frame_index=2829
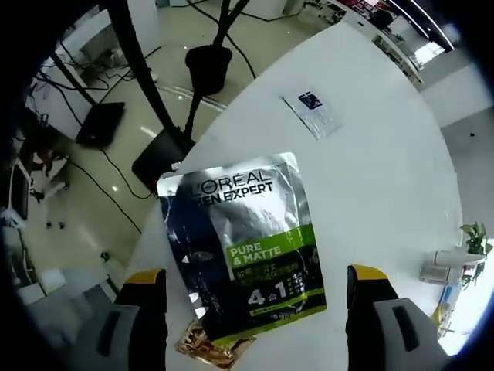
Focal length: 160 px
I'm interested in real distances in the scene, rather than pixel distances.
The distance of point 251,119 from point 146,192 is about 89.6 centimeters.
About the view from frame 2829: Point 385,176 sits 16.8 centimeters from the camera.
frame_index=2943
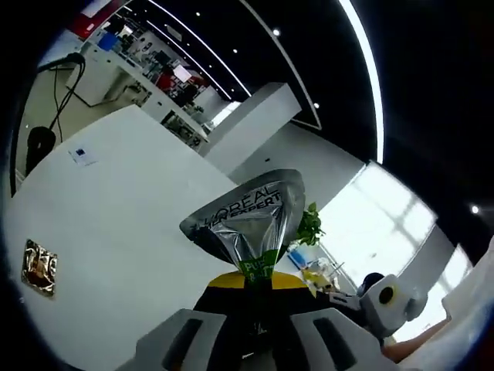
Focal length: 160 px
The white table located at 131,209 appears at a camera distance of 26.6 centimeters.
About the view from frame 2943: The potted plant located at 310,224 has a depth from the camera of 116.1 centimeters.
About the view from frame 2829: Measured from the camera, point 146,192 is 78.6 centimeters away.
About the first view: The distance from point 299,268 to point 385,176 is 16.9 centimeters.
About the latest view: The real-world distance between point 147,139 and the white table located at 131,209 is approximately 44.0 centimeters.
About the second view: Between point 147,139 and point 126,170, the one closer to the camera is point 126,170.
